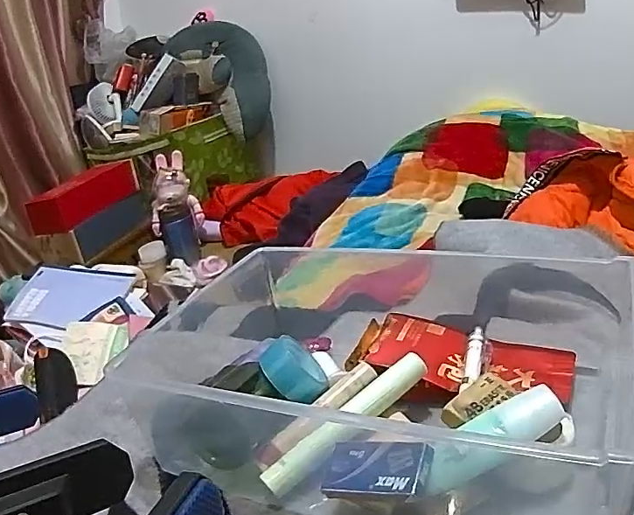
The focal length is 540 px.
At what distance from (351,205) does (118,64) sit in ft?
5.467

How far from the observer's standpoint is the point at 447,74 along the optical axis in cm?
174.5

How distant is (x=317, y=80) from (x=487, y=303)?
180.3cm

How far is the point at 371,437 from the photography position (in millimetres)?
189

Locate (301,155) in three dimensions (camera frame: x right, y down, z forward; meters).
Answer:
(-0.072, -0.409, 2.149)

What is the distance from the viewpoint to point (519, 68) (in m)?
1.623

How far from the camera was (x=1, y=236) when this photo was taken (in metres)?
1.713

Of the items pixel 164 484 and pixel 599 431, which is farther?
pixel 164 484

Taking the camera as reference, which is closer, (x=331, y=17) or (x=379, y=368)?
(x=379, y=368)

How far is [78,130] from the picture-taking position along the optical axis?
6.672 ft

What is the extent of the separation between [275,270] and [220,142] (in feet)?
5.370

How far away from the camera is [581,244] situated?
48.1 centimetres

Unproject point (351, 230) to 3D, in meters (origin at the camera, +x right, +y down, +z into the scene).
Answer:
(0.053, -0.042, 0.836)

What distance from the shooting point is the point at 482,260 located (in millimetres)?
307

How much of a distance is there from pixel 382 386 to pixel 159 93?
191.7cm

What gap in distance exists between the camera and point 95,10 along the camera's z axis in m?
2.043

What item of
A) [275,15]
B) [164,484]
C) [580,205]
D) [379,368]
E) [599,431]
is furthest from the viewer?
[275,15]
